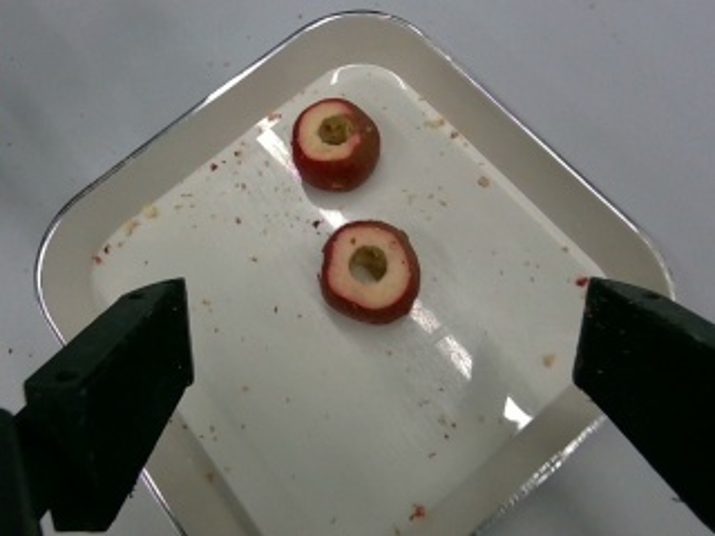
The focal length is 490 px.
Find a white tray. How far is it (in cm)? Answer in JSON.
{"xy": [358, 429], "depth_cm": 14.5}
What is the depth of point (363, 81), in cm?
17.7
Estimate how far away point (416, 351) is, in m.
0.149
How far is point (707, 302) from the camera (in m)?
0.148
